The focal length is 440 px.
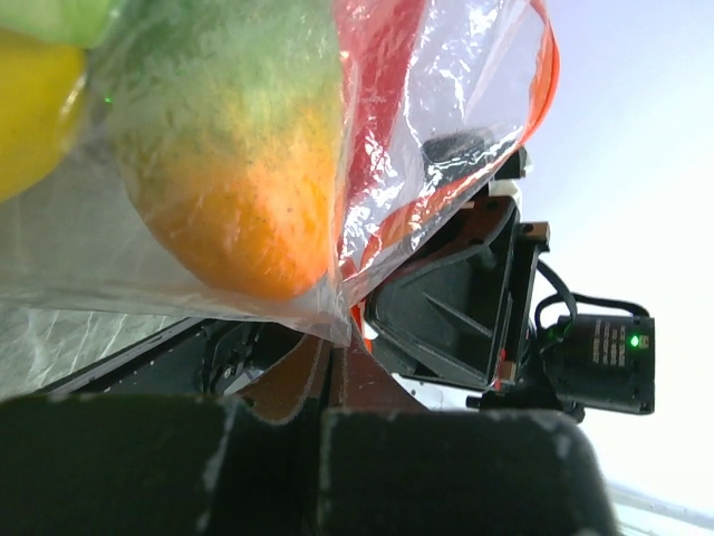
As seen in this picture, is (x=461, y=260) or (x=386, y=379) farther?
(x=461, y=260)

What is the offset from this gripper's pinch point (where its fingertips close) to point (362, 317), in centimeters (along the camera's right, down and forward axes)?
(0.8, -0.1, 0.8)

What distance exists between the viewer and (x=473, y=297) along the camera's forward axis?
216 millimetres

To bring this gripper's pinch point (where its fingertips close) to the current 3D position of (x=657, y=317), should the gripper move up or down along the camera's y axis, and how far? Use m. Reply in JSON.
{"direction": "down", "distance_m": 0.055}

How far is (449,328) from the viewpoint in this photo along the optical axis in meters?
0.201

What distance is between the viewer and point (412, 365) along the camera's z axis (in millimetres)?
213

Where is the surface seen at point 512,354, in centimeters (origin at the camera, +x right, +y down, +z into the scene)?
(7.7, 4.1, 21.3)

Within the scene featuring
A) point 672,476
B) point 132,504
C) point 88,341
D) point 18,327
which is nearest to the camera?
point 132,504

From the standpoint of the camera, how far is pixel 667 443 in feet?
2.343

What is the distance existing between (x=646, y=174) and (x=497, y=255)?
556 mm

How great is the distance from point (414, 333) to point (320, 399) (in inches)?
4.01

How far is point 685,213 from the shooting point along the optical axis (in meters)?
0.631

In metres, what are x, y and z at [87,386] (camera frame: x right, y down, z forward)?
(-0.150, 0.065, 0.242)

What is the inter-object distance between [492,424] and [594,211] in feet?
2.368

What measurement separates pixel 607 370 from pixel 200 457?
0.272m

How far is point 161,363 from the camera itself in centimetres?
31.0

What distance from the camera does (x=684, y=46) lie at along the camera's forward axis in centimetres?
59.0

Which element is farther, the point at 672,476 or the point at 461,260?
the point at 672,476

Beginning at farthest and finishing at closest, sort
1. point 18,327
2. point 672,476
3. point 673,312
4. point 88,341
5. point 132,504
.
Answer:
point 672,476 > point 673,312 > point 88,341 > point 18,327 > point 132,504

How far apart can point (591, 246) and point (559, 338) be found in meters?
0.473

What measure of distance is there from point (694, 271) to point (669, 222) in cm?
8.5

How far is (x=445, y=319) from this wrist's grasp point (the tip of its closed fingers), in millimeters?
68

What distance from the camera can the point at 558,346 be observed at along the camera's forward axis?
0.266 m

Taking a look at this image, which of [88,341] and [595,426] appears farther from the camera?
[595,426]

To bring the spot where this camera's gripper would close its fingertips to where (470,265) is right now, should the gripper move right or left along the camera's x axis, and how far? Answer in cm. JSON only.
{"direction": "right", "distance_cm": 6.2}

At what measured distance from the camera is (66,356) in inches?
8.65

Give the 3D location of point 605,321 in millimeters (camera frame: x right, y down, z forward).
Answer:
(151, 30, 261)
